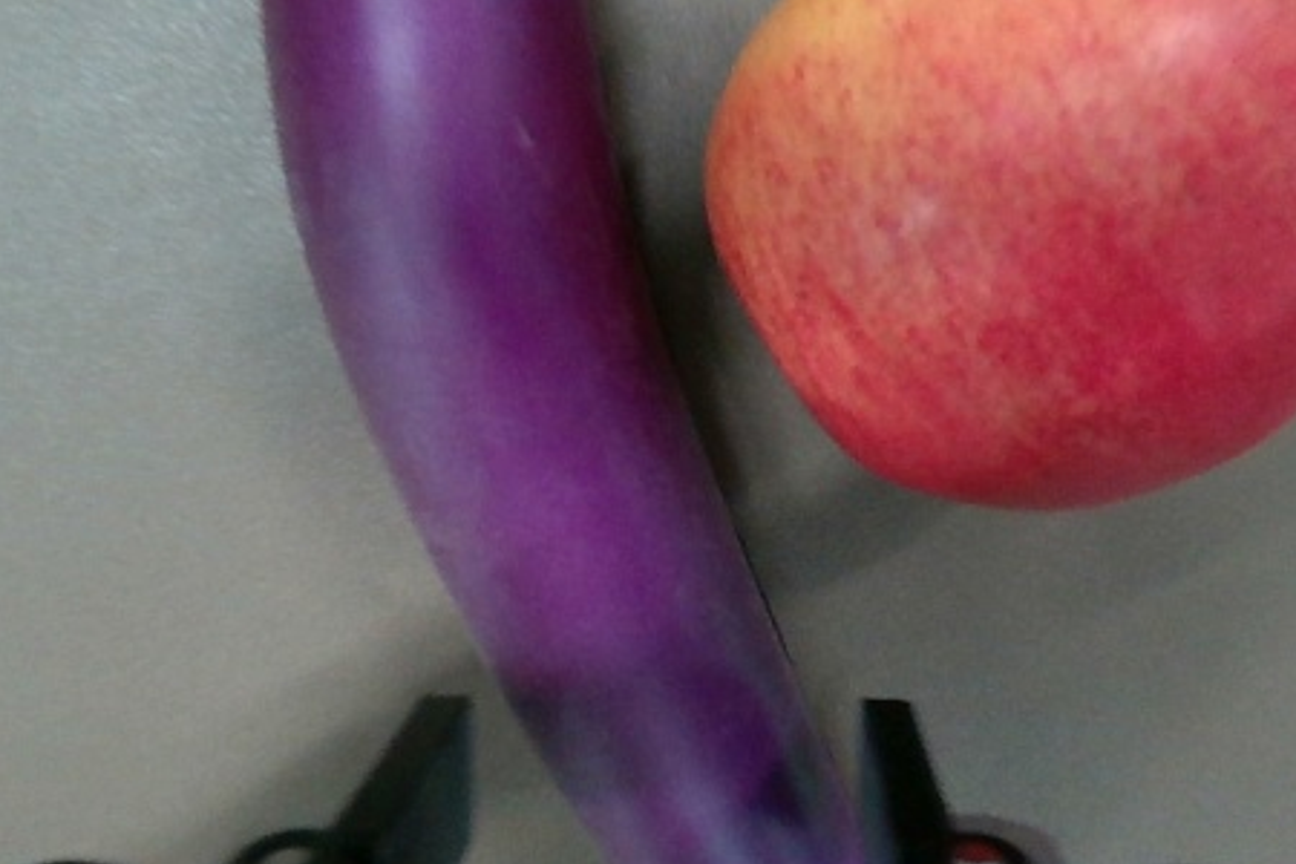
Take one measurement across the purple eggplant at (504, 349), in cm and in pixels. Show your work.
Actual size ≈ 3.8 cm
Opposite edges: (356, 394), (649, 306)
Size in pixels = √((649 − 356)² + (394 − 306)²) = 306 px
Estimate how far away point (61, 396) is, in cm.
16.0
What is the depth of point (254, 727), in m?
0.173
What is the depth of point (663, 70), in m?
0.160
